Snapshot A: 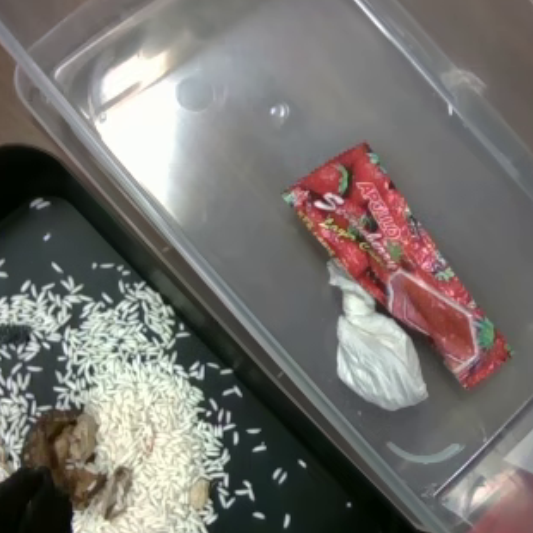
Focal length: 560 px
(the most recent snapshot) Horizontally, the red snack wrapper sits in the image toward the right.
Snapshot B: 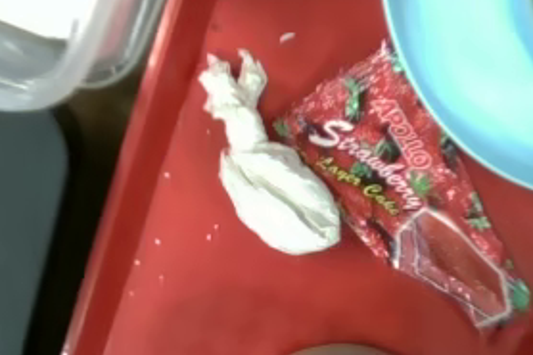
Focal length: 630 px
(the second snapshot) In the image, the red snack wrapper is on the right.
